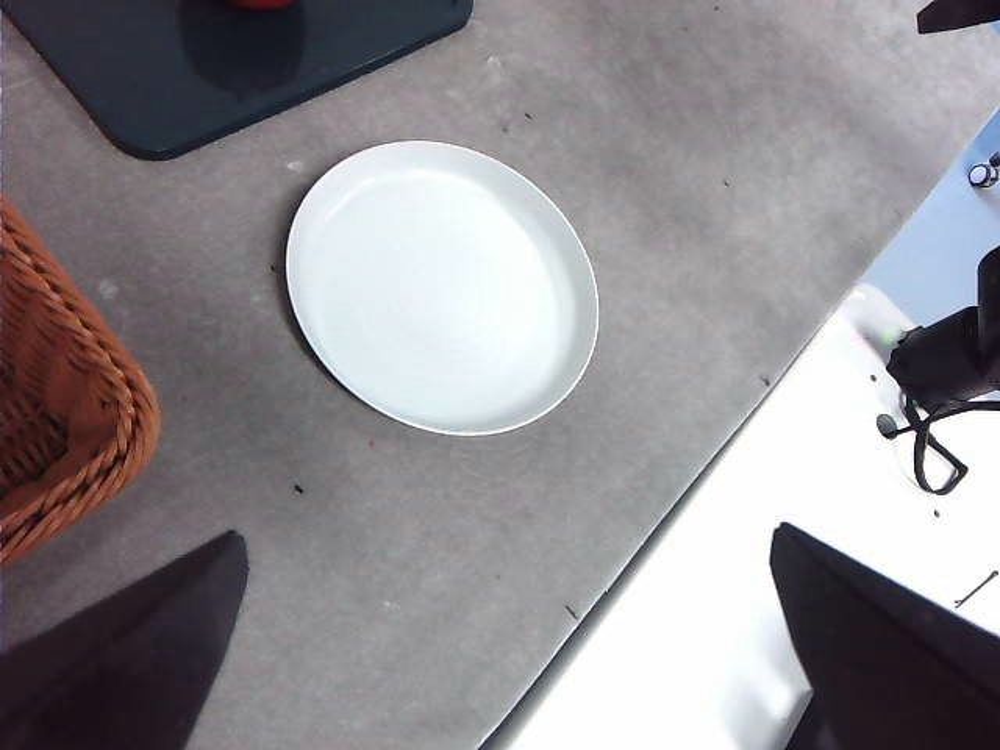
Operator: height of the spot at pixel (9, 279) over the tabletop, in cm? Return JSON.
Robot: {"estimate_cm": 5.5}
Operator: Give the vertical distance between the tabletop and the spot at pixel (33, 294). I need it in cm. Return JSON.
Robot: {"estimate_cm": 6.2}
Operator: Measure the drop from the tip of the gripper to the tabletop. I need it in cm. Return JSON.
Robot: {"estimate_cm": 25.1}
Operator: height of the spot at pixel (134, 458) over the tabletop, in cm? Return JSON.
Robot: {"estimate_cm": 6.3}
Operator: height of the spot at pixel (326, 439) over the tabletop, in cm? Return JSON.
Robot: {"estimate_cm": 0.0}
